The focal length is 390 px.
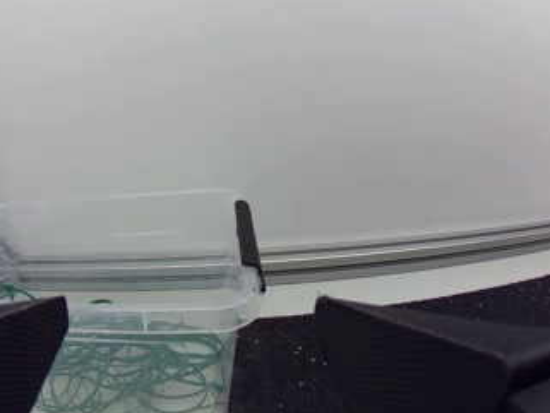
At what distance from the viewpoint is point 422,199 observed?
576 millimetres

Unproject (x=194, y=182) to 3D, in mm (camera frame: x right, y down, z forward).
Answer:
(-107, -32, 512)

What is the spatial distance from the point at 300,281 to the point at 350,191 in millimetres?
146

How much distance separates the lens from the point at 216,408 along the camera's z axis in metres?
0.303

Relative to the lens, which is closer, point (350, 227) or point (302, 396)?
point (302, 396)

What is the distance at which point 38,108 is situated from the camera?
43.4 cm

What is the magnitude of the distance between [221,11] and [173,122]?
0.155 m

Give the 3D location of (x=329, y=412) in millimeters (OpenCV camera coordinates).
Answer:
(60, 191, 330)

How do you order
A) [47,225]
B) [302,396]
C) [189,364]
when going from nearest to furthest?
[189,364]
[302,396]
[47,225]

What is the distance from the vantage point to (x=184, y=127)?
48.0 cm

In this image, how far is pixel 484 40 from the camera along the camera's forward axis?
1.601 feet

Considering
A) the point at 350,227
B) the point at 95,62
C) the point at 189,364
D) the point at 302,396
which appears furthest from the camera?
the point at 350,227

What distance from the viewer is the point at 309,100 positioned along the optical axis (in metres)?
0.490

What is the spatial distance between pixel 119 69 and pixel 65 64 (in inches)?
2.86

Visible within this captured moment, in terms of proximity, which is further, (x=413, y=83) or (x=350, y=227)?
(x=350, y=227)

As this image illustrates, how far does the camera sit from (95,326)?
0.736 feet

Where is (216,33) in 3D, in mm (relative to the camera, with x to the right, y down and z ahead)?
(-64, -211, 438)

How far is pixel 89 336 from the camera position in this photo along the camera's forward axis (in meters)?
0.241

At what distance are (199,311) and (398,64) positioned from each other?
1.380 feet

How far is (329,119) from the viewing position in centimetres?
50.5

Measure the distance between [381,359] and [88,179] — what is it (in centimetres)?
49.8

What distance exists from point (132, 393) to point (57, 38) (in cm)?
42.3

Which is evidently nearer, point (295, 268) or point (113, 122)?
point (113, 122)
